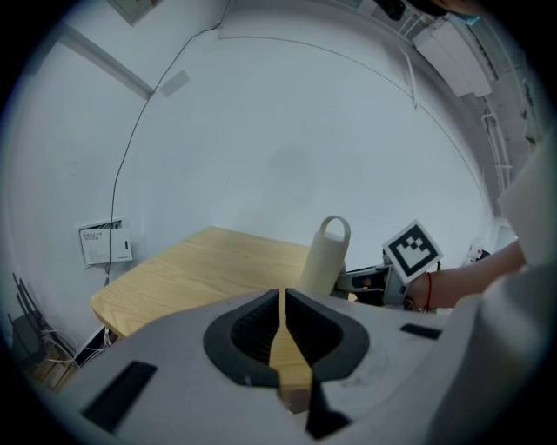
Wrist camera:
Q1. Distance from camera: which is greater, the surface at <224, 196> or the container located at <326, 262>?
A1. surface at <224, 196>

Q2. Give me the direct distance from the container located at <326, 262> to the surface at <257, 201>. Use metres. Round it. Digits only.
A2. 0.53

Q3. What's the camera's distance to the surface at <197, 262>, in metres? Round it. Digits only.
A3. 0.33

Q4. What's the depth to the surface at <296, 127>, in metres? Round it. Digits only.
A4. 0.59

